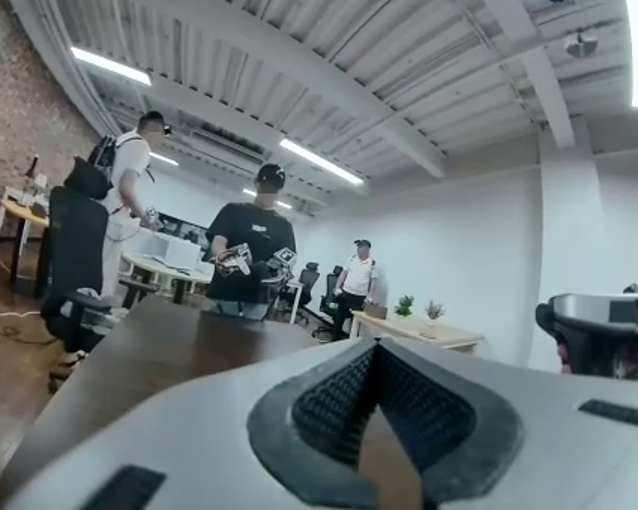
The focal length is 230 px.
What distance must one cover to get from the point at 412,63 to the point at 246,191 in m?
4.690

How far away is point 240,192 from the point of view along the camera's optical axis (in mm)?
5447

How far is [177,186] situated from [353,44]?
5300mm

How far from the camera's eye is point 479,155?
220.5 cm

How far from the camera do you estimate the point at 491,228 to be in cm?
203.2

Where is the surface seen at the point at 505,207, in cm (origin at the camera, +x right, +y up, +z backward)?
(201.8, 48.3, -190.4)

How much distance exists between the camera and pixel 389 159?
3.222 metres

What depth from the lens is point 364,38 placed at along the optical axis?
1.402 m

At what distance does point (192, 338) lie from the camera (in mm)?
781

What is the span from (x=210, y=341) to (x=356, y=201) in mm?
4034

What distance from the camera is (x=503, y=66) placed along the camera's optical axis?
1057 millimetres

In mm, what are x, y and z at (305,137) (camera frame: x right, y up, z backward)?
(-272, 1836, -3316)

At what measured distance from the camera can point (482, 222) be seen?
7.000ft

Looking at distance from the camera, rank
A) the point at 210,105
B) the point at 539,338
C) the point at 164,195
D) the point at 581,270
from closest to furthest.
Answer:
the point at 581,270 < the point at 539,338 < the point at 210,105 < the point at 164,195

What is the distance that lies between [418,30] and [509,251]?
229.4 cm

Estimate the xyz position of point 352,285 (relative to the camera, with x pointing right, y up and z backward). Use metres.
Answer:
(0.467, -0.452, -3.265)

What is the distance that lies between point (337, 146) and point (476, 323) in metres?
3.090

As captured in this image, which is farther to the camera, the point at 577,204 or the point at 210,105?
the point at 210,105

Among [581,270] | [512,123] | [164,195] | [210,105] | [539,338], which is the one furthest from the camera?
[164,195]

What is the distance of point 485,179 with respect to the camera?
2.133 m

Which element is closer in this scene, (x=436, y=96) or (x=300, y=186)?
(x=436, y=96)

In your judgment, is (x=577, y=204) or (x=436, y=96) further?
(x=436, y=96)

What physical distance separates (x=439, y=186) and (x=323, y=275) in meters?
3.042
